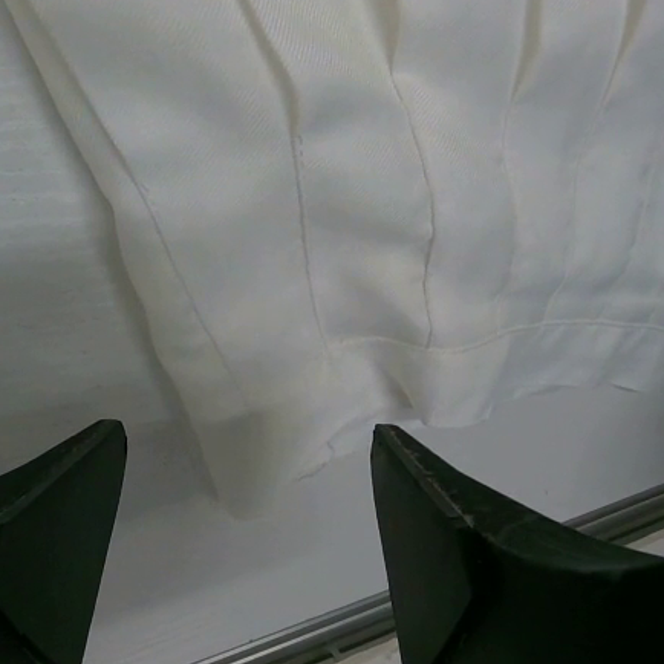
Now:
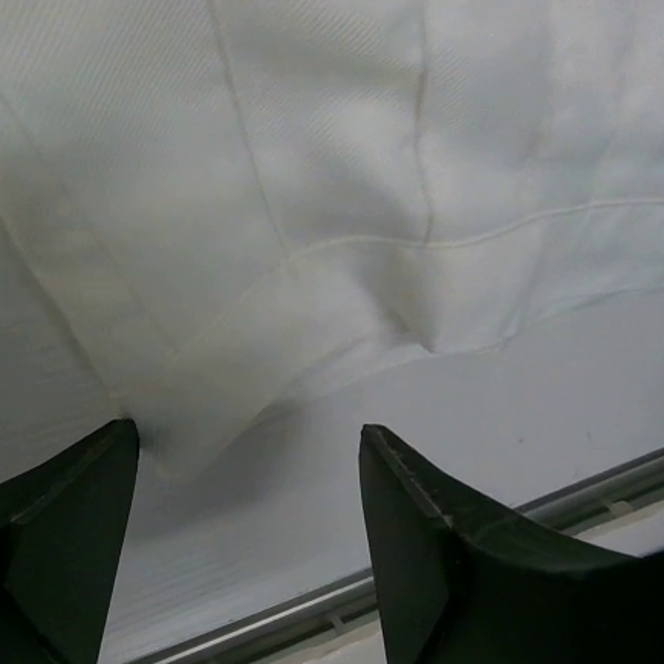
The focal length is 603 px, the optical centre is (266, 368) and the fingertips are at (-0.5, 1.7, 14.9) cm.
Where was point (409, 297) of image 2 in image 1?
[414, 384]
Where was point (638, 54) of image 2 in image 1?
[577, 227]
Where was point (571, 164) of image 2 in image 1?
[530, 296]
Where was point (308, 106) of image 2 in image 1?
[352, 253]
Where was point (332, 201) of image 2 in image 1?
[362, 314]
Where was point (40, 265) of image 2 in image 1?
[163, 344]
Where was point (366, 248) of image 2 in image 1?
[384, 347]
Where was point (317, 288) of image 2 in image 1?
[348, 372]
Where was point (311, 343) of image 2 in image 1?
[342, 411]
